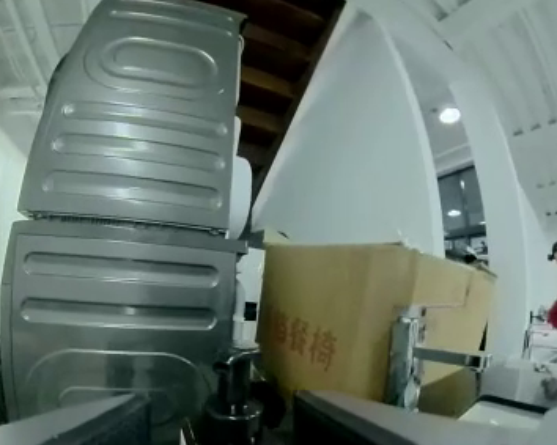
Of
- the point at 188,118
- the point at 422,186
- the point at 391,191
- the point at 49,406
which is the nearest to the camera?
the point at 49,406

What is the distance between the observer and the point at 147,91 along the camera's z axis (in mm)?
511

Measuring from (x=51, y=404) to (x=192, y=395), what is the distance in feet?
1.021

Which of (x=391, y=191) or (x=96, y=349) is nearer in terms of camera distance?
(x=96, y=349)

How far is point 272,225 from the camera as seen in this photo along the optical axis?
209.3cm

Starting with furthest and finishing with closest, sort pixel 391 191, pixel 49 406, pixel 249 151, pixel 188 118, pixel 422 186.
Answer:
pixel 249 151, pixel 391 191, pixel 422 186, pixel 188 118, pixel 49 406

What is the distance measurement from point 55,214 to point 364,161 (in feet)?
4.377

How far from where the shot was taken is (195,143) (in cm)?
54.2

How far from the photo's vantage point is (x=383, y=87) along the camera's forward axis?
1.237 meters

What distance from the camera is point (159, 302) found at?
16.29 inches

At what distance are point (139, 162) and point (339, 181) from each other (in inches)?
46.76

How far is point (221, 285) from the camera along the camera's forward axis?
49.1cm

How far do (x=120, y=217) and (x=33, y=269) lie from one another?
20.8cm

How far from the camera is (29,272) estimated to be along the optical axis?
0.294m

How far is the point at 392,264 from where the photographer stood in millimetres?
426

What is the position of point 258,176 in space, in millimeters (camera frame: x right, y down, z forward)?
(-160, -389, 2050)

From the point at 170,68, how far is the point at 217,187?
36.3cm

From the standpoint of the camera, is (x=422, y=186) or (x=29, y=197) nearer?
(x=29, y=197)

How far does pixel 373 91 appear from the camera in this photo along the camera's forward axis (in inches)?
50.95

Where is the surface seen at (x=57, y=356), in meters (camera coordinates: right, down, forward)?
(-0.419, 0.240, 0.279)

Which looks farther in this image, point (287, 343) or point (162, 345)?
point (287, 343)

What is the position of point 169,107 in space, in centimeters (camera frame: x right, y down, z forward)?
(-24.8, -29.0, 52.9)

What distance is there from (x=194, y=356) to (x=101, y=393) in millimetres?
215
